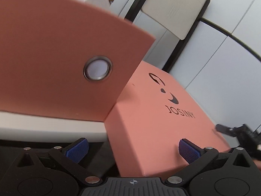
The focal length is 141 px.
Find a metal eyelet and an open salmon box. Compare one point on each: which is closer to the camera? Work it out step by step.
Metal eyelet: pixel (98, 70), depth ≈ 11.4 cm
Open salmon box: pixel (50, 59), depth ≈ 8.6 cm
Depths: 8.6 < 11.4
Closer to the camera: open salmon box
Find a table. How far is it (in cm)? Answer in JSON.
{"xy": [41, 126], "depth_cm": 11.7}
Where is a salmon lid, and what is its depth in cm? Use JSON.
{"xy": [153, 122], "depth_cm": 17.1}
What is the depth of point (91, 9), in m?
0.072
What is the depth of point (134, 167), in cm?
11.7
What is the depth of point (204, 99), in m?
0.543
